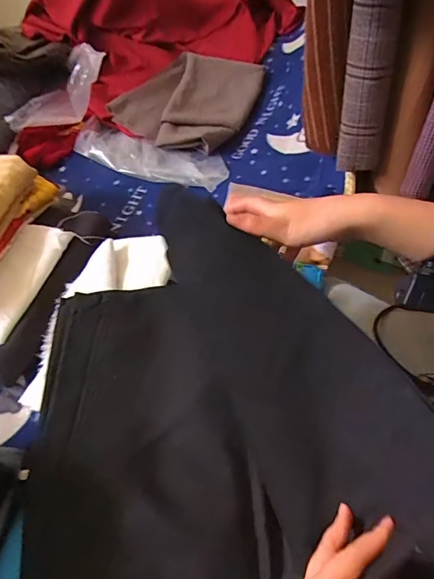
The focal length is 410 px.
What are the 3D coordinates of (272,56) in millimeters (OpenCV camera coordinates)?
(131, -549, 959)

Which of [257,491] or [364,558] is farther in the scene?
[257,491]

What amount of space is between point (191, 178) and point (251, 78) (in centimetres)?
30.9

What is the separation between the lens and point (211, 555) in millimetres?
405

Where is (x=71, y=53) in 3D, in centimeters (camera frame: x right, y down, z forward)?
(-29.9, -48.6, 83.6)

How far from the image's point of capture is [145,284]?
22.60 inches

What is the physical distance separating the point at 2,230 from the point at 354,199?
509 mm

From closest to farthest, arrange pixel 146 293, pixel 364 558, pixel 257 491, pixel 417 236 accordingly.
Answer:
1. pixel 364 558
2. pixel 417 236
3. pixel 257 491
4. pixel 146 293

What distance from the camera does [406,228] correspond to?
35.1 cm

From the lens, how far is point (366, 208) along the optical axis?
353 millimetres

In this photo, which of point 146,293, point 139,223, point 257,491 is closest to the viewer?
point 257,491

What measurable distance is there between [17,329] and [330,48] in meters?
0.555

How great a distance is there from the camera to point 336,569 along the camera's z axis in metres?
0.295

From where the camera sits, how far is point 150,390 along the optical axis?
0.457m

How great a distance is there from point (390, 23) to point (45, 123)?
637mm

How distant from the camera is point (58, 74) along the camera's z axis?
879mm

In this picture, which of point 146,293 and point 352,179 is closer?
point 146,293

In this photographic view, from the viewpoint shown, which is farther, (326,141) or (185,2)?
(185,2)

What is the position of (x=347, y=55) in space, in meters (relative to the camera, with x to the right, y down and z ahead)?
(0.164, -0.294, 0.510)

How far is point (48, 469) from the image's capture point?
0.441 m

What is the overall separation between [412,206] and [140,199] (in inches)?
20.10

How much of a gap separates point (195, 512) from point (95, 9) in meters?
0.959

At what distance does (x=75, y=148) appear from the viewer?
0.836 meters
